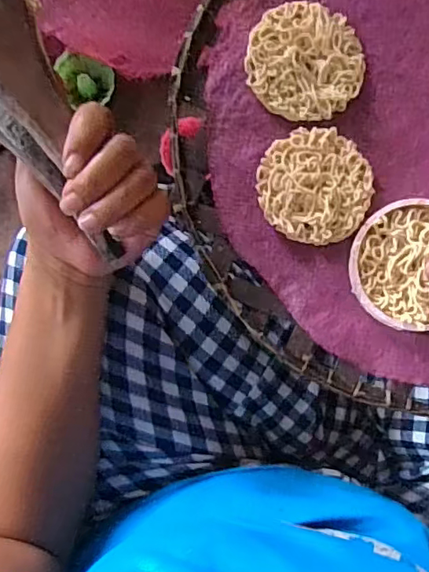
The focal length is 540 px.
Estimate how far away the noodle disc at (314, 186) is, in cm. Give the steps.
Endpoints: (316, 126), (316, 246)
True size ≈ 8.1 cm
Size in the image = 246 − 126 = 120 px
Distance = focal length × true size / size in the image = 540 × 8.1 / 120 = 36.5 cm
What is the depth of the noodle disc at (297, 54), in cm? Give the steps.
Endpoints: (305, 0), (305, 124)
True size ≈ 8.2 cm
Size in the image = 124 − 0 = 124 px
Distance = focal length × true size / size in the image = 540 × 8.2 / 124 = 35.7 cm
